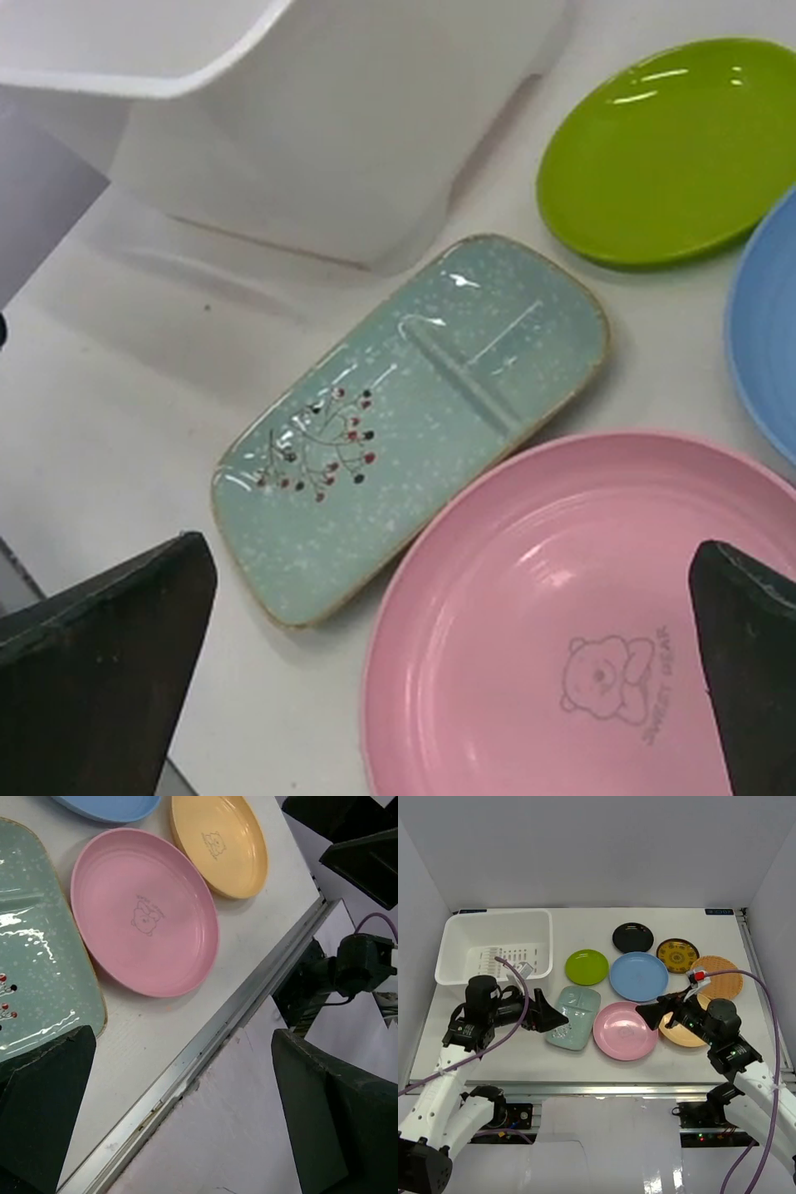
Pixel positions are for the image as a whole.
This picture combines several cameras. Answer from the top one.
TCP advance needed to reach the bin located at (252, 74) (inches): 10.8
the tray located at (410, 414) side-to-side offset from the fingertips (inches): 1.3 to the left
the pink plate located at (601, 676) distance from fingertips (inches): 7.6
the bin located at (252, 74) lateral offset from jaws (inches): 3.8 to the left
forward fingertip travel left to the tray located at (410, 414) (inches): 8.5
